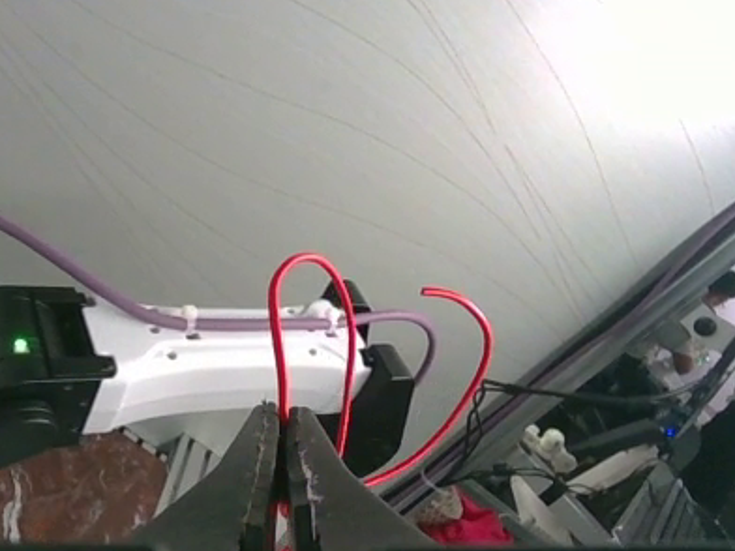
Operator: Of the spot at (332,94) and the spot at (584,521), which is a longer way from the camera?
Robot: The spot at (584,521).
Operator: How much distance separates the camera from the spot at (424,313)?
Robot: Around 88.5 centimetres.
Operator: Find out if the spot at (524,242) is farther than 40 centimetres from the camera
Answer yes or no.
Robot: Yes.
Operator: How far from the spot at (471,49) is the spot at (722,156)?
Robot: Around 28.7 centimetres.
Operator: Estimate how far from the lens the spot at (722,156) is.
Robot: Around 81.2 centimetres.
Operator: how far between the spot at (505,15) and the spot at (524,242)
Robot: Around 24.0 centimetres.
